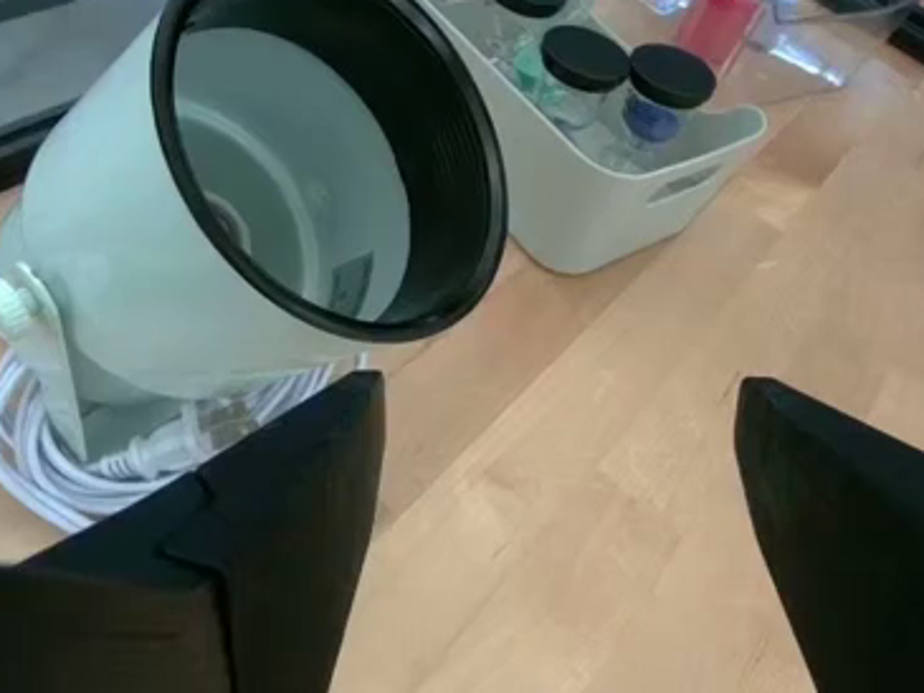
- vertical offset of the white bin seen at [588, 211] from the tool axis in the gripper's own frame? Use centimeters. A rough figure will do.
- down 6 centimeters
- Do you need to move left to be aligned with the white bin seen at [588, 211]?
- no
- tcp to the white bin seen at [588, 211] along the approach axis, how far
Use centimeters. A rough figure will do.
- 29 centimeters
